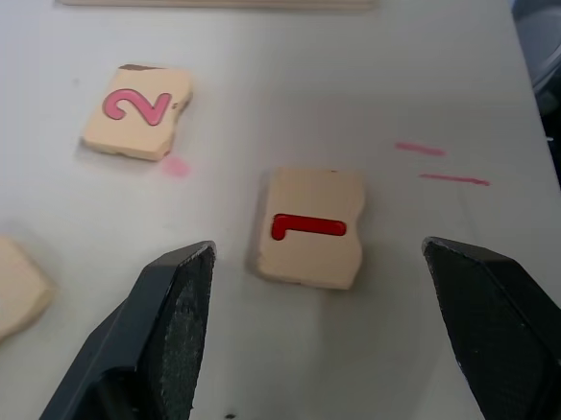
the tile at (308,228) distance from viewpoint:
10.8 cm.
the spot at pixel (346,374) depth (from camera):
9.4 cm.
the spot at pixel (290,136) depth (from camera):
12.7 cm.
